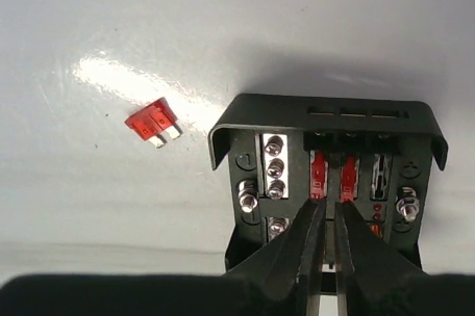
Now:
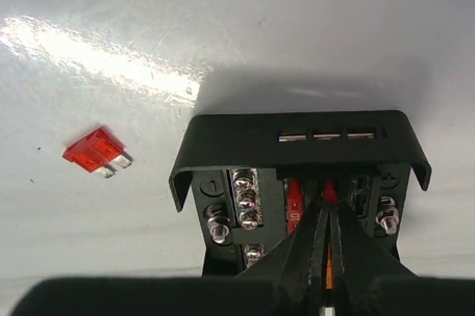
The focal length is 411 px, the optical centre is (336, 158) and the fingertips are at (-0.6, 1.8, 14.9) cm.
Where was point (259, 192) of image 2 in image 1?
[287, 163]
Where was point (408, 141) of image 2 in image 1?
[428, 120]
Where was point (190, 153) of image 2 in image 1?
[229, 115]
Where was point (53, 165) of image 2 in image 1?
[115, 132]
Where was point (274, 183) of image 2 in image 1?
[301, 153]
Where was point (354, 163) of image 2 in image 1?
[377, 136]
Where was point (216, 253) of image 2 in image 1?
[242, 231]
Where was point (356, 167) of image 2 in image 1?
[378, 144]
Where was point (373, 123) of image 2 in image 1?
[396, 107]
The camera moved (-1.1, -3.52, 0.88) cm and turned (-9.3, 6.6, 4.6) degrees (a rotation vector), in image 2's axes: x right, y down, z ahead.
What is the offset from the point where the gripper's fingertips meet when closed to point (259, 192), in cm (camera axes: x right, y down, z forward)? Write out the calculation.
In image 1: (287, 163)
Lens distortion: small
Corrected for the turn = (287, 163) rotated by (9.3, -6.6, -4.6) degrees = (235, 101)
Parallax in y = 101 - 192 = -91 px
Pixels from centre = 101 - 158 = -57 px
Depth = (focal length * move down - pixels from centre * move ahead) / parallax = (411 * (-3.52) - (-57) * 0.88) / (-91) = (-1446.72 - (-50.16)) / (-91) = -1396.56 / (-91) = 15.3 cm
Right of the camera = (x - centre x) * depth / focal length = (259 - 336) * 15.3 / 411 = -2.9 cm
Down from the camera = (y - centre y) * depth / focal length = (192 - 158) * 15.3 / 411 = 1.3 cm
From the fingertips = (right, down, depth) - fingertips = (-2.9, 1.3, 15.3) - (-0.6, 1.8, 14.9) = (-2.3, -0.5, 0.4) cm
Between the fingers? maybe
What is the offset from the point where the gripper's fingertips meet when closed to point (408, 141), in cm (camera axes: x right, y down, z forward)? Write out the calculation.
In image 1: (428, 120)
Lens distortion: small
Corrected for the turn = (428, 120) rotated by (9.3, -6.6, -4.6) degrees = (375, 47)
Parallax in y = 47 - 141 = -94 px
Pixels from centre = 47 - 158 = -111 px
Depth = (focal length * move down - pixels from centre * move ahead) / parallax = (411 * (-3.52) - (-111) * 0.88) / (-94) = (-1446.72 - (-97.68)) / (-94) = -1349.04 / (-94) = 14.4 cm
Right of the camera = (x - centre x) * depth / focal length = (408 - 336) * 14.4 / 411 = 2.5 cm
Down from the camera = (y - centre y) * depth / focal length = (141 - 158) * 14.4 / 411 = -0.6 cm
From the fingertips = (right, down, depth) - fingertips = (2.5, -0.6, 14.4) - (-0.6, 1.8, 14.9) = (3.1, -2.4, -0.5) cm
Between the fingers? no
